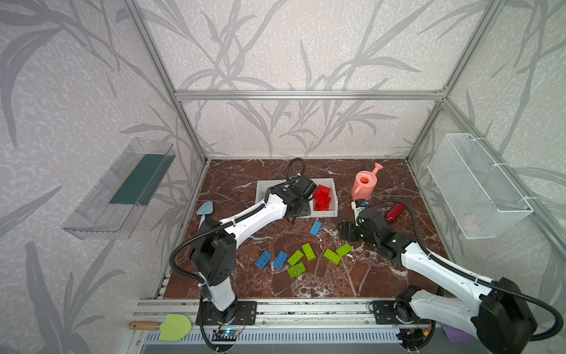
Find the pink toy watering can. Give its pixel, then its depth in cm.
(363, 187), 96.9 cm
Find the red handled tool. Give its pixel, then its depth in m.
(396, 211), 0.974 m
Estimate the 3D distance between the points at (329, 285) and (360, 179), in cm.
46.4
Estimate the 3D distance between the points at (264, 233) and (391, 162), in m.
0.797
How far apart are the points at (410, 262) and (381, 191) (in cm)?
57.1
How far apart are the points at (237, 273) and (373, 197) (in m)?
0.702
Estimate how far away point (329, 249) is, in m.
0.883
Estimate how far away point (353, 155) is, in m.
1.272
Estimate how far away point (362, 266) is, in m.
0.858
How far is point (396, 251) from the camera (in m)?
0.572
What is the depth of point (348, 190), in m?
1.089
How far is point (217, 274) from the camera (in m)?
0.453
